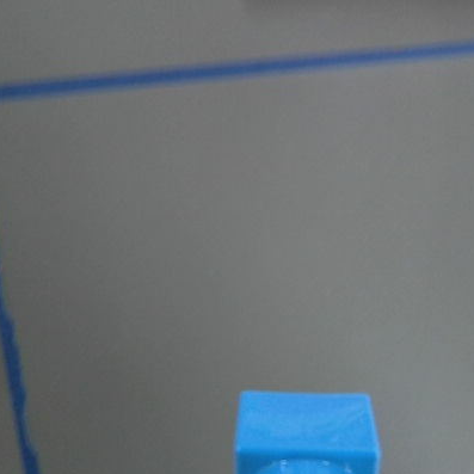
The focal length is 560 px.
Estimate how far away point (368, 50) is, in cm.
40.5
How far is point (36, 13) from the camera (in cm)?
34.9
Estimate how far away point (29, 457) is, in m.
0.36
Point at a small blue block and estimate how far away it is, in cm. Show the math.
Position in the image: (306, 447)
Endpoints: (236, 472), (377, 472)
Size in pixels = 377 - 236 = 141 px
Physical size ~ 3.6 cm
Depth = focal length * physical size / size in pixels = 560 * 3.6 / 141 = 14.3 cm
